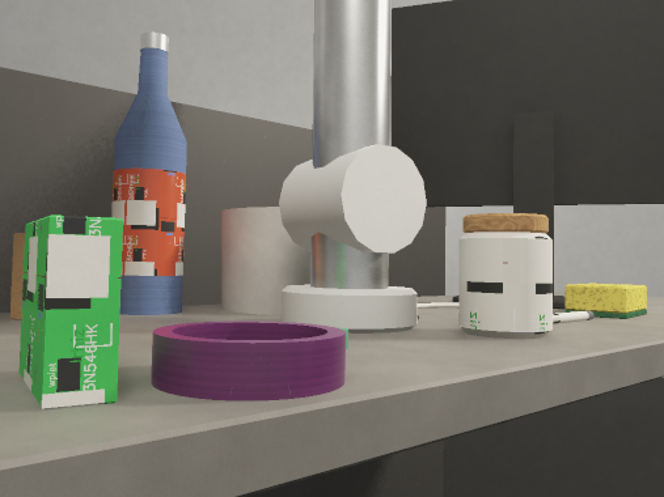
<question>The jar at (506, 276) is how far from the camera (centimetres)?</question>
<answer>I'd say 49.6 cm.</answer>
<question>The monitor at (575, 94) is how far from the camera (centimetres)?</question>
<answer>I'd say 91.7 cm.</answer>
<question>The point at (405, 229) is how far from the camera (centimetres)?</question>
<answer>I'd say 54.6 cm.</answer>
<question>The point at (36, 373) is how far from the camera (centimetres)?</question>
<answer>I'd say 25.7 cm.</answer>
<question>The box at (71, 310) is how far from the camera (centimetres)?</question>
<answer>I'd say 24.4 cm.</answer>
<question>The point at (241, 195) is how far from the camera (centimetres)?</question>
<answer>I'd say 117.4 cm.</answer>
